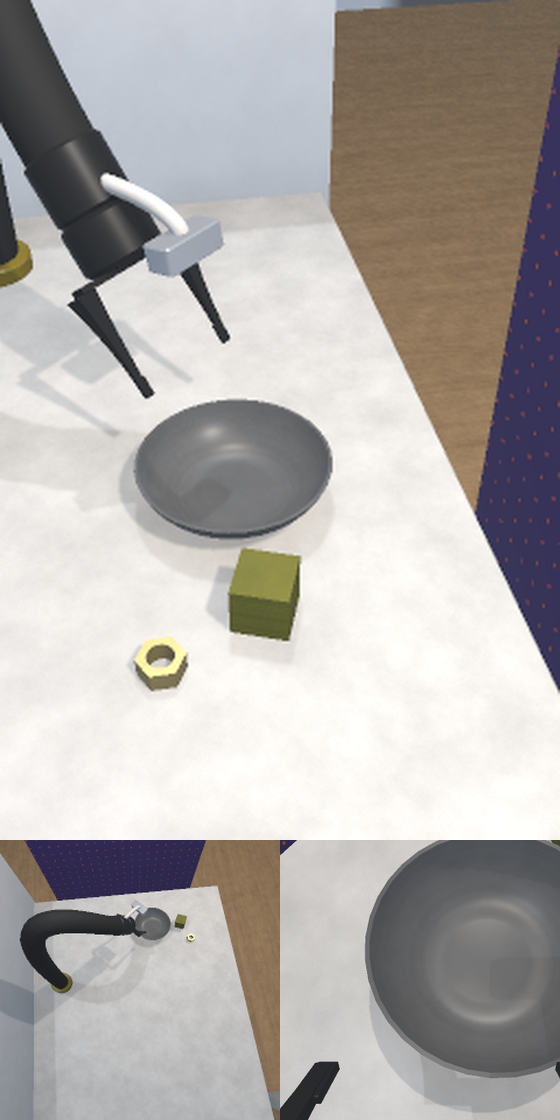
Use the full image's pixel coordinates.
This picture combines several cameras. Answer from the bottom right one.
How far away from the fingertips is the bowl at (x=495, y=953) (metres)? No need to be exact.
0.12

